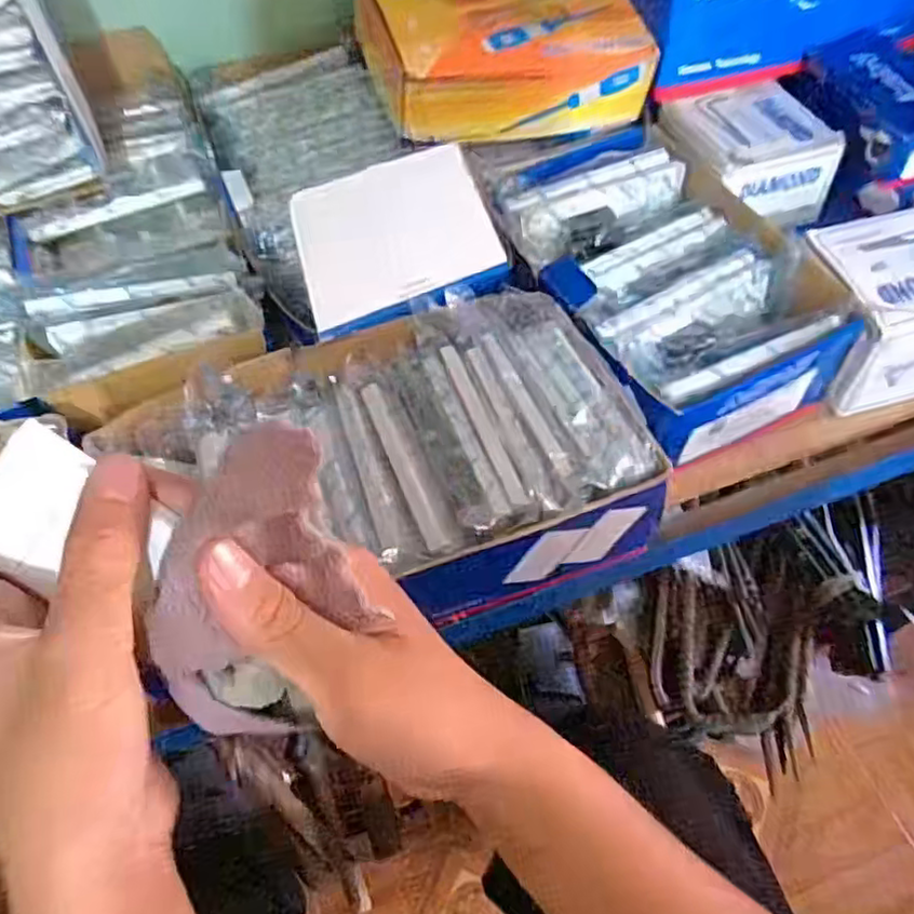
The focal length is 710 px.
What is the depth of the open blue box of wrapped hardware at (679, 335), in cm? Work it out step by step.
Edges: (648, 230), (787, 415)
True size ≈ 14.5 cm
Size in pixels = √((787 - 648)² + (415 - 230)²) = 231 px
Distance from the camera = focal length · true size / size in pixels = 710 · 14.5 / 231 = 44.6 cm
